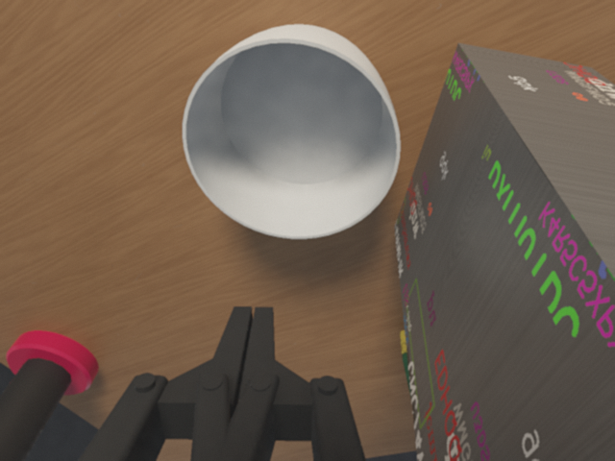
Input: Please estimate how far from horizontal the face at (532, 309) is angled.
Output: 90 deg
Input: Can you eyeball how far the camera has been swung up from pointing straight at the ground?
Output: 38 deg
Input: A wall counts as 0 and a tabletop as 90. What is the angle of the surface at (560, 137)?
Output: 0 deg
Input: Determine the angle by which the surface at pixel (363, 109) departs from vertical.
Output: 90 deg
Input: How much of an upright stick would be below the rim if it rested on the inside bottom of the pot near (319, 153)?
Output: 2 inches
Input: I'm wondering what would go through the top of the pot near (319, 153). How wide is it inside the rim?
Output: 4 inches
